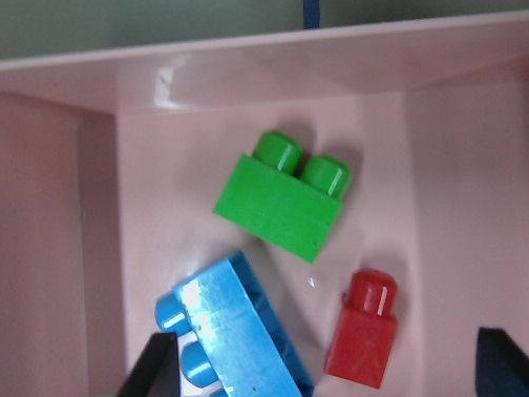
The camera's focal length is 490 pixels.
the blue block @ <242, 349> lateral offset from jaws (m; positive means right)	-0.037
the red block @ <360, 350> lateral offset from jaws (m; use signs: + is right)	0.026
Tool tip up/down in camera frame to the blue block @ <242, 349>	down
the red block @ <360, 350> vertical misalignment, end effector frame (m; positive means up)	-0.052
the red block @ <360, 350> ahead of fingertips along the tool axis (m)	0.097
